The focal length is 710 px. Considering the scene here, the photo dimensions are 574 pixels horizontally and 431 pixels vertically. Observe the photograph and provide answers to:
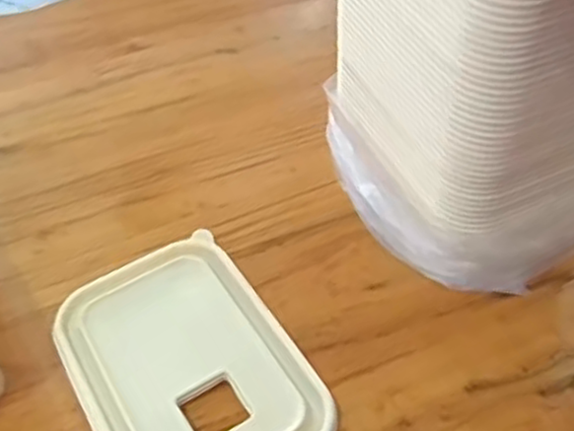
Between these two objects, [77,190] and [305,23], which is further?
[305,23]

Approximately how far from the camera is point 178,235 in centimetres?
57.5

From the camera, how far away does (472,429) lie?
17.88 inches

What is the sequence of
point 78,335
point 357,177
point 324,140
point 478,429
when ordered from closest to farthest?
point 478,429 → point 78,335 → point 357,177 → point 324,140

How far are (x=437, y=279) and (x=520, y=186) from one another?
0.099 meters

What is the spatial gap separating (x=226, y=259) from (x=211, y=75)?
254mm

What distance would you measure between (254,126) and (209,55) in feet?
0.432

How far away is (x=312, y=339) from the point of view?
0.500 metres

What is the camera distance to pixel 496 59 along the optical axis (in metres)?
0.394

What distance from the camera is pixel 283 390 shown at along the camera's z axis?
46.8 cm

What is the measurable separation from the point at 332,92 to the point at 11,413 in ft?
1.111

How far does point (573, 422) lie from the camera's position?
0.457m

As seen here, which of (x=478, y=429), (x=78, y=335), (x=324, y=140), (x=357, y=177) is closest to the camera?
(x=478, y=429)

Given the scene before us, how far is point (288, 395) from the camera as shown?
465 mm

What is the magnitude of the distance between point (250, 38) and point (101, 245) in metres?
0.310

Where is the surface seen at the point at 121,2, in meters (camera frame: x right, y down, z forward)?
(-0.196, -0.253, 0.839)

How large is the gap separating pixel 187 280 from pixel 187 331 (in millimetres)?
44

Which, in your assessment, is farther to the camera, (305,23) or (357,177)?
(305,23)

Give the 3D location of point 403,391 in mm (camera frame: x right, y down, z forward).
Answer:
(77, 115, 475)

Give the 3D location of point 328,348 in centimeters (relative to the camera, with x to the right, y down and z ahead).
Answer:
(2.9, 9.1, 49.6)

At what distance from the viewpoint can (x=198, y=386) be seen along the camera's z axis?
1.557 feet

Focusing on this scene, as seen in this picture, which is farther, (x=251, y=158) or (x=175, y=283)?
(x=251, y=158)

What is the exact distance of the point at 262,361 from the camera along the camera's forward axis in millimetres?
483
